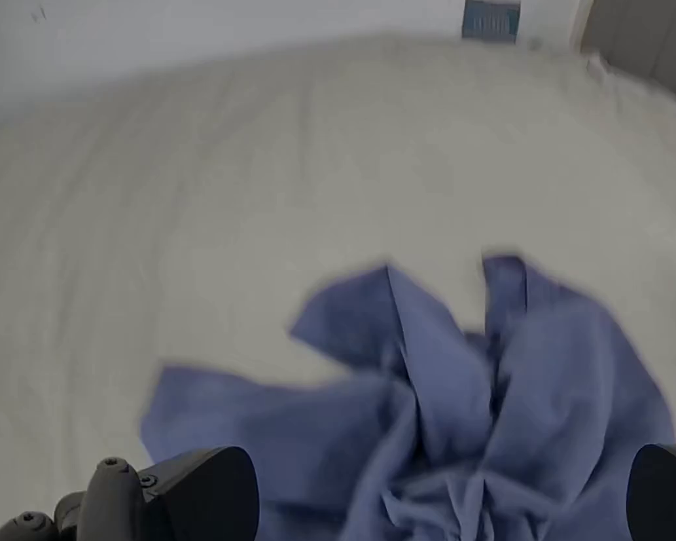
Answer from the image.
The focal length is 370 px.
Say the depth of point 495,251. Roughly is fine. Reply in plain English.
From the viewpoint of this photo, point 495,251 is 0.33 meters away.
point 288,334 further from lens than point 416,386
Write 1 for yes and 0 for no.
1
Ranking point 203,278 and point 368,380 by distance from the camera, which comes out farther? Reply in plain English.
When point 203,278 and point 368,380 are compared by camera distance, the farther is point 203,278.
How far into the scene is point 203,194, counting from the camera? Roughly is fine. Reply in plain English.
The distance from the camera to point 203,194 is 0.41 meters.
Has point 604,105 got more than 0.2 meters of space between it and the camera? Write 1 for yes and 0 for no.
1
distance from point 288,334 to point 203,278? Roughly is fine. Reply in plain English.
Measured point to point, point 288,334 and point 203,278 are 0.10 meters apart.
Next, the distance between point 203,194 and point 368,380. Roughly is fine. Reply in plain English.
The distance from point 203,194 to point 368,380 is 0.29 meters.
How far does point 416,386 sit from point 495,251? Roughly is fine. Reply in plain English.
Point 495,251 and point 416,386 are 0.17 meters apart.
